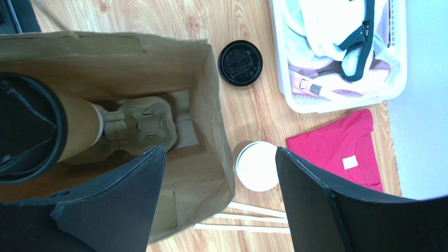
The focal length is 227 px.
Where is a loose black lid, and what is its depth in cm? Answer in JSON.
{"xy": [240, 62], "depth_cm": 46.3}
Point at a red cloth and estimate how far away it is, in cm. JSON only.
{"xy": [347, 141], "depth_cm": 53.2}
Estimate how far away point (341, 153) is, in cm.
53.3
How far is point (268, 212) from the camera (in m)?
0.529
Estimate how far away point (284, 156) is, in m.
0.130
